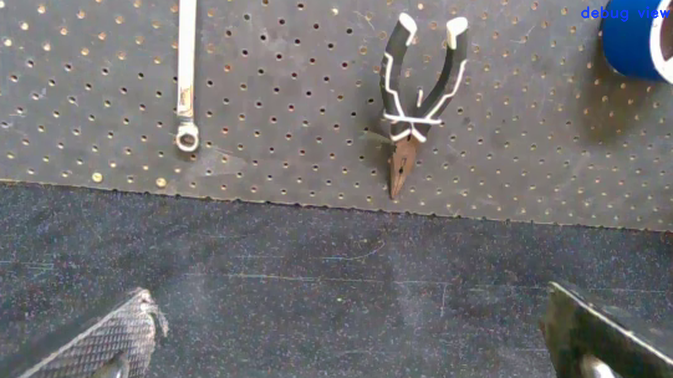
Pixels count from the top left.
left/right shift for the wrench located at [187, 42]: Left by 123 millimetres
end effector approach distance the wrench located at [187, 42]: 241 millimetres
